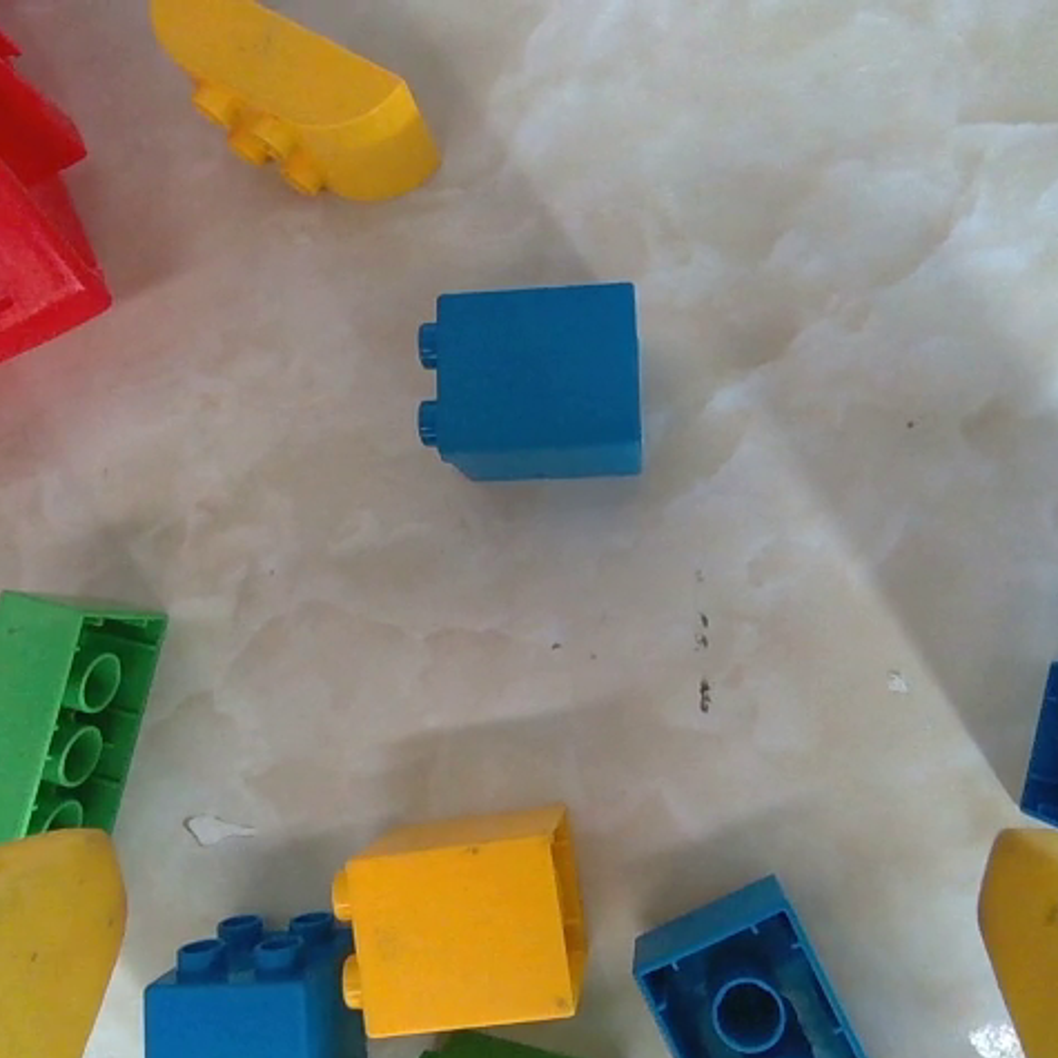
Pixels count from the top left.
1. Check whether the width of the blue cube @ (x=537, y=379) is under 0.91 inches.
No.
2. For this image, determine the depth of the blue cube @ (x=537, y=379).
16.6 centimeters.
